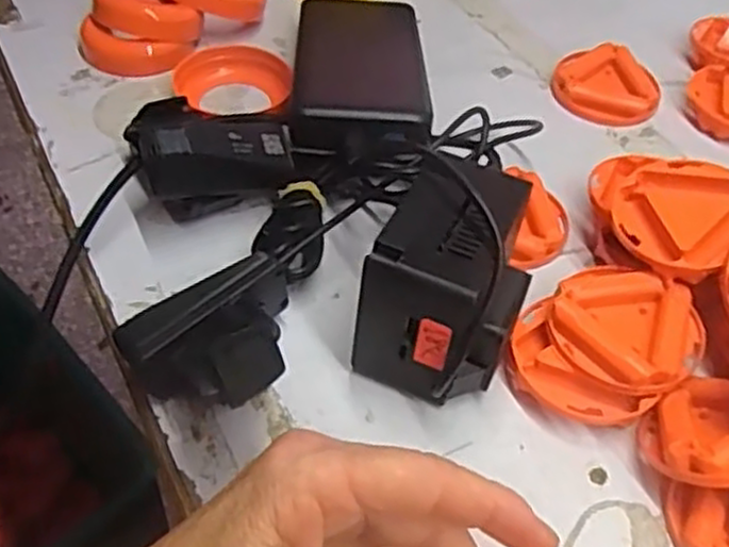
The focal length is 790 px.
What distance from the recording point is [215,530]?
23.1cm

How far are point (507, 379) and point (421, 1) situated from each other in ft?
1.07

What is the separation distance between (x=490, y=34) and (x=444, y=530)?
37.8cm

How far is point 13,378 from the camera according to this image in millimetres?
1159

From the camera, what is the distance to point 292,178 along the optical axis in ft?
1.27

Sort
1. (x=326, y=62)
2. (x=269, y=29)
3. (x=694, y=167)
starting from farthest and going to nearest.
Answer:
(x=269, y=29) → (x=326, y=62) → (x=694, y=167)

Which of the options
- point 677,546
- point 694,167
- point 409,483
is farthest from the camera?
point 694,167

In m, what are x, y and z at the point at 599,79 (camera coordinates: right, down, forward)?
(0.147, -0.122, 0.497)

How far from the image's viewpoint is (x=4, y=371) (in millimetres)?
1151

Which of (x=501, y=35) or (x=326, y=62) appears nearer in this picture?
(x=326, y=62)

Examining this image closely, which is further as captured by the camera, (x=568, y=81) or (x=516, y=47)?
(x=516, y=47)

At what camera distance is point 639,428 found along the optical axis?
1.087ft

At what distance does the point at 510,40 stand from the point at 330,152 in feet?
0.67

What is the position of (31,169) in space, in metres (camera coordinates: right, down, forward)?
(-0.673, -0.210, 1.591)

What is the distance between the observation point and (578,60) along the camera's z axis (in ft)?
1.63

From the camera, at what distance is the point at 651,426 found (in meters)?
0.33

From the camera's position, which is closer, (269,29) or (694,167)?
(694,167)

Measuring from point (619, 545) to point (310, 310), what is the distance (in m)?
0.16

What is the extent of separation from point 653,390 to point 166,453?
0.646ft

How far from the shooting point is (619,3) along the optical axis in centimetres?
57.1

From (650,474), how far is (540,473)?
45mm

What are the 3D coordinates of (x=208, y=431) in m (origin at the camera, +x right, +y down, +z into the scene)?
(-0.063, 0.063, 0.317)

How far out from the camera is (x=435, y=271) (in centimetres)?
28.9
